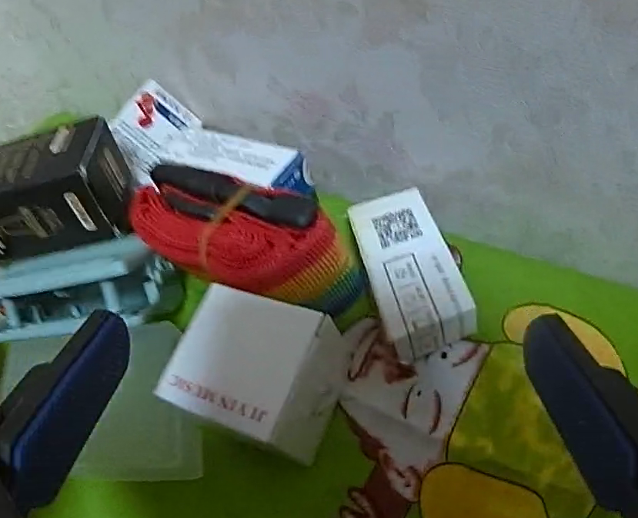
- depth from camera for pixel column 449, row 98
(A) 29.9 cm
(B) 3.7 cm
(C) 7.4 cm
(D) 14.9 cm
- (D) 14.9 cm
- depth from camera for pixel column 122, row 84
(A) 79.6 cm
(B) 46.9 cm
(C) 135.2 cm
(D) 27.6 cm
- (D) 27.6 cm
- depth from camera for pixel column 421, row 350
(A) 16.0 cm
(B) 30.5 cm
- (A) 16.0 cm
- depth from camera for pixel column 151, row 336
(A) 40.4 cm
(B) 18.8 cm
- (B) 18.8 cm
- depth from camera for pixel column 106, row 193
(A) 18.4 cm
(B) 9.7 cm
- (A) 18.4 cm
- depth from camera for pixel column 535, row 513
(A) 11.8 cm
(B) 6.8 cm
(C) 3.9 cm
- (A) 11.8 cm
